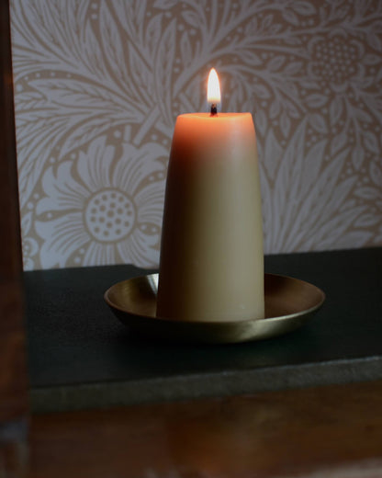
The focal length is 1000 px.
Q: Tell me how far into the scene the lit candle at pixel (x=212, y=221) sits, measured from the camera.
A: Roughly 67.3 centimeters.
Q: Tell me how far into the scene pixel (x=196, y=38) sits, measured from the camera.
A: Roughly 97.0 centimeters.
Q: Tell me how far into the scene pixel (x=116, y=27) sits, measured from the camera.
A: Roughly 94.4 centimeters.
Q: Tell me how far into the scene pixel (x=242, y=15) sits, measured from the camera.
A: Roughly 97.9 centimeters.
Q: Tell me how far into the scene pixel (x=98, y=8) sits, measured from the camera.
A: Roughly 93.6 centimeters.
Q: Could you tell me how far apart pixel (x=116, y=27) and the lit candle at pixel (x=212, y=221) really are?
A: 34.1 centimeters or so.
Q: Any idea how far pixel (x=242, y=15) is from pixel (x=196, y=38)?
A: About 5.3 centimeters, straight-line.
